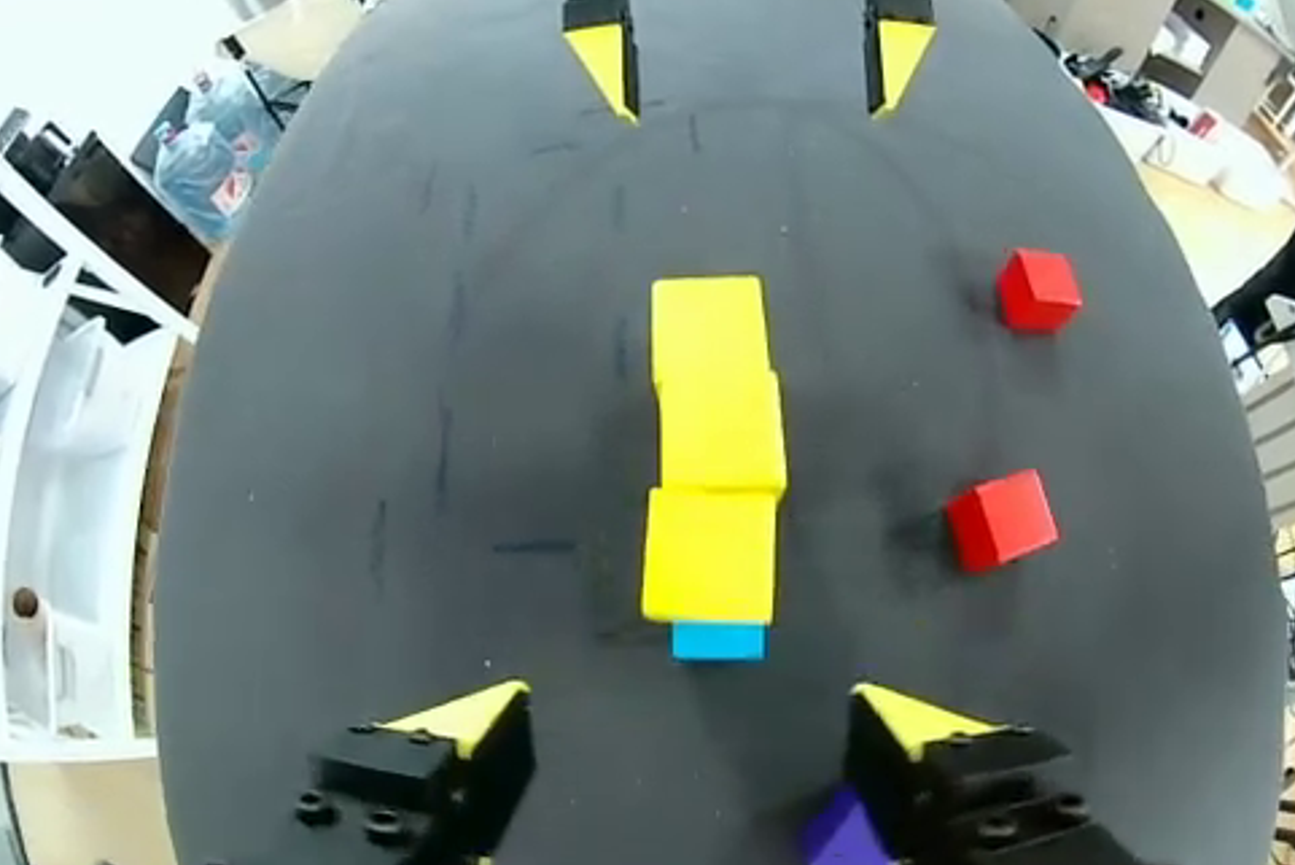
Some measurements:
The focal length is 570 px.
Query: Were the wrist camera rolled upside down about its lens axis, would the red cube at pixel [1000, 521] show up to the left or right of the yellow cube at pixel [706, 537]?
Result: Left
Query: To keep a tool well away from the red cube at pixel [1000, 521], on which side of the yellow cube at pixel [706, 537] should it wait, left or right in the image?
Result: Left
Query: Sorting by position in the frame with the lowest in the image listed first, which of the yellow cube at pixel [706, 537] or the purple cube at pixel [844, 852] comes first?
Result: The purple cube
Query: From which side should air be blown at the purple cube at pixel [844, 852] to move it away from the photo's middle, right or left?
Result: Left
